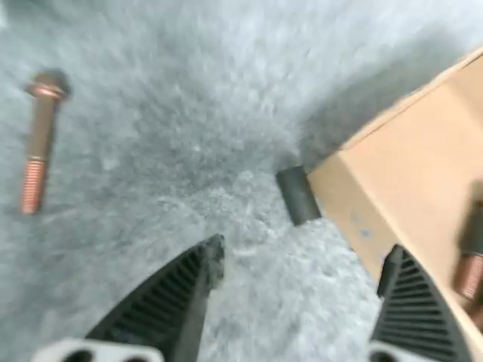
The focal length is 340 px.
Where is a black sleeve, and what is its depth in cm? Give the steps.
Location: (297, 195)
Edge pixels: (288, 168), (307, 220)
Span in the image = sqrt((307 - 288)^2 + (220 - 168)^2) = 55 px
True span: about 3.3 cm
Distance from the camera = focal length * true span / span in the image = 340 * 3.3 / 55 = 20.4 cm
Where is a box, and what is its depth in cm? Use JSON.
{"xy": [392, 182], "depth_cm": 23.3}
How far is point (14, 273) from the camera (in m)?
0.173
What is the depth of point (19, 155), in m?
0.187
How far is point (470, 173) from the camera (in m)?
0.250
